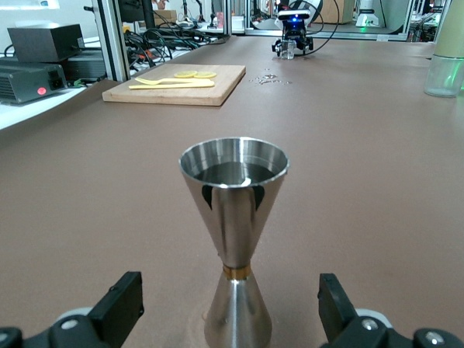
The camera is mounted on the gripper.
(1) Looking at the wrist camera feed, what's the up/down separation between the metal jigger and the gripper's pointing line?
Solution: 5.8 cm up.
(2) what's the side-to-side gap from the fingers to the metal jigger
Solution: 0.2 cm to the right.
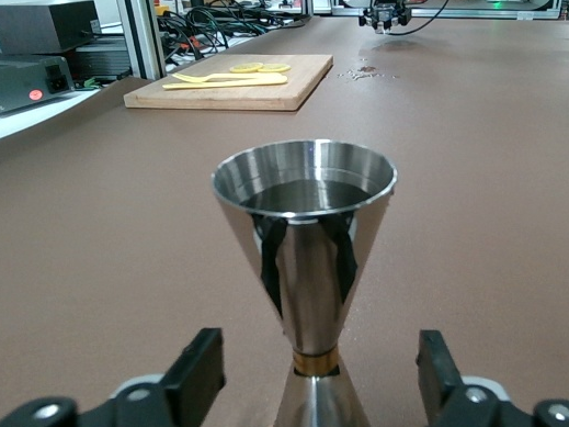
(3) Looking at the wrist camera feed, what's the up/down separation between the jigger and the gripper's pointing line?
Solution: 5.9 cm up.
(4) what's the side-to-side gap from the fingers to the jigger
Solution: 0.3 cm to the left.
